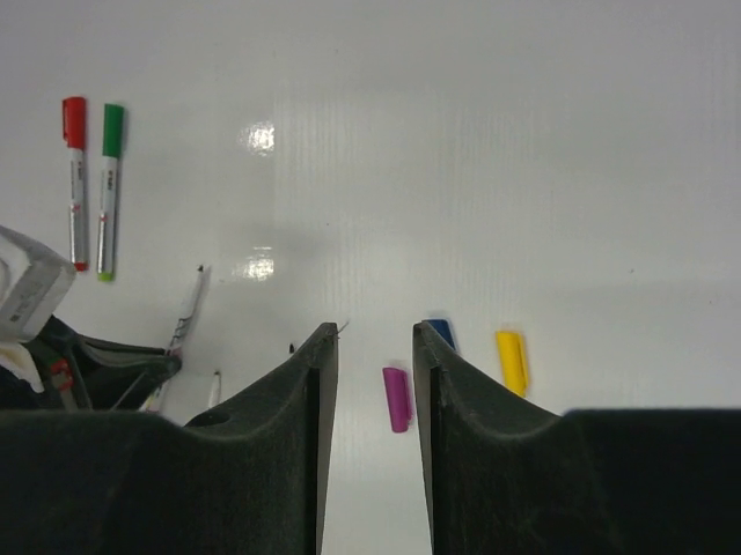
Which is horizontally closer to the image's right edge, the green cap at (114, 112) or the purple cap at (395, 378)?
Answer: The purple cap
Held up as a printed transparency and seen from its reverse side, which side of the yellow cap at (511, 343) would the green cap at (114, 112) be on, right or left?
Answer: Right
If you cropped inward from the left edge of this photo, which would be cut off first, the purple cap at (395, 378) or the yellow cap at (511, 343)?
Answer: The purple cap
